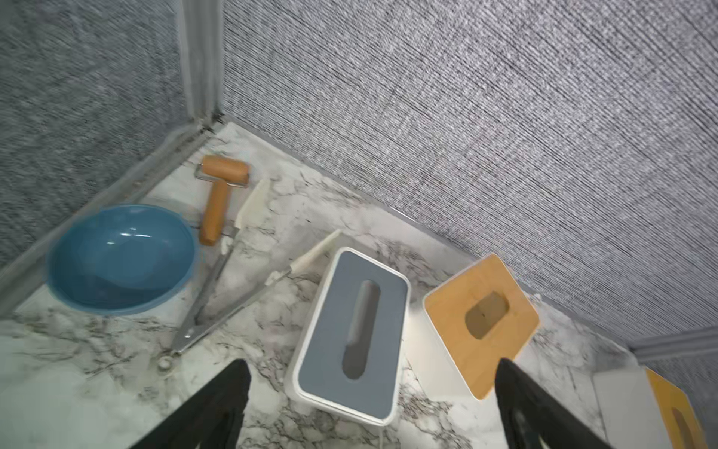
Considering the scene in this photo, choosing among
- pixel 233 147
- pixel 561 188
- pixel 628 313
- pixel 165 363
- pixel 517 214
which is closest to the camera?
pixel 165 363

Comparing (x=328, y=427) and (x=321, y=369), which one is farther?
(x=328, y=427)

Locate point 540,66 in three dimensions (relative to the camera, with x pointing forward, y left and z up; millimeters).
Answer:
(334, -232, 203)

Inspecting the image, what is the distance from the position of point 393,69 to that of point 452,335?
1.202ft

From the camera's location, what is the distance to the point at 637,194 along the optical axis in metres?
0.426

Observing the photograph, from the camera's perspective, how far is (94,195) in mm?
342

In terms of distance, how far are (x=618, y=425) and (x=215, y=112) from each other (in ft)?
3.011

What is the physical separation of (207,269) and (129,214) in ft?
0.320

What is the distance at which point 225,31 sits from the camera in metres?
0.386

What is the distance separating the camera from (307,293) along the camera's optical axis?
358 mm

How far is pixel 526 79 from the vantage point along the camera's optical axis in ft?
1.145

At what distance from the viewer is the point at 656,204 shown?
42.9cm

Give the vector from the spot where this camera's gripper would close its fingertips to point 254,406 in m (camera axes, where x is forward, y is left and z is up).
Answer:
(0.178, 0.124, -0.131)

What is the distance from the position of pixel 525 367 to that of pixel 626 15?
506 millimetres

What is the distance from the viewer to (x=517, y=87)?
0.359 meters

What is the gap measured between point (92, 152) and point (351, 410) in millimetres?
435

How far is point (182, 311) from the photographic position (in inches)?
11.25

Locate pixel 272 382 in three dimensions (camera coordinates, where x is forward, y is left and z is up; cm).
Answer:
(29.2, 11.0, -16.7)

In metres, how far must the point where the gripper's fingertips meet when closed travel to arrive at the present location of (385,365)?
0.230

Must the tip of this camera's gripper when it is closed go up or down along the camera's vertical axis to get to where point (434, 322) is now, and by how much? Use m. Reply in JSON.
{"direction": "down", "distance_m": 0.059}

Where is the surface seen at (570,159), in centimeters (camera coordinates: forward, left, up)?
(41.1, -33.5, 10.8)

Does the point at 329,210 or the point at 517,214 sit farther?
the point at 517,214

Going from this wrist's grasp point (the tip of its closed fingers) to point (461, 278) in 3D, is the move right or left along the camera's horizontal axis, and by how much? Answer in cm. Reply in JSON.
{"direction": "right", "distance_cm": 13.9}

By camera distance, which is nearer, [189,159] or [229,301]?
[229,301]

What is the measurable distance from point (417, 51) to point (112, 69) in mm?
393

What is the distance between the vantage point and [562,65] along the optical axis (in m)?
0.328

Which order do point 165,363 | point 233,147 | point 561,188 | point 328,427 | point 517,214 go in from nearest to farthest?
point 165,363
point 328,427
point 233,147
point 561,188
point 517,214
